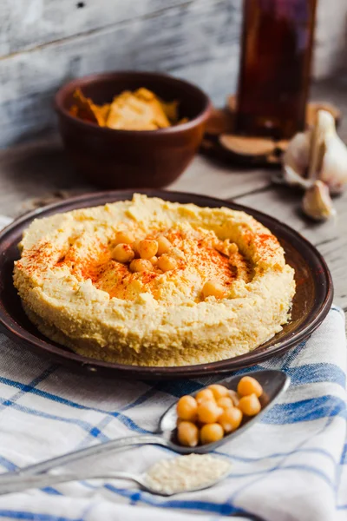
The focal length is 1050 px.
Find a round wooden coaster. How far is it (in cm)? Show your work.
Position in the image: (251, 145)
Edge pixels: (200, 147), (339, 121)
Size in pixels = sqrt((339 - 200)**2 + (147 - 121)**2) = 141 px
True size ~ 11.0 cm
Distance from the camera = focal length * true size / size in pixels = 1050 * 11.0 / 141 = 81.9 cm
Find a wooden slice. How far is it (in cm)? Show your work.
Position in the image: (247, 145)
Edge pixels: (219, 140), (275, 148)
Size in pixels = sqrt((275 - 219)**2 + (148 - 140)**2) = 57 px
True size ~ 4.4 cm
Distance from the camera = focal length * true size / size in pixels = 1050 * 4.4 / 57 = 81.1 cm
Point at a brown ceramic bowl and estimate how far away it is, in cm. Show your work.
Position in the image: (132, 144)
Edge pixels: (62, 134), (203, 130)
Size in pixels = sqrt((203 - 62)**2 + (134 - 130)**2) = 141 px
True size ~ 9.9 cm
Distance from the camera = focal length * true size / size in pixels = 1050 * 9.9 / 141 = 73.7 cm
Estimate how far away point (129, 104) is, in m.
0.760
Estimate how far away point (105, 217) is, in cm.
62.9
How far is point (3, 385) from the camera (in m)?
0.561
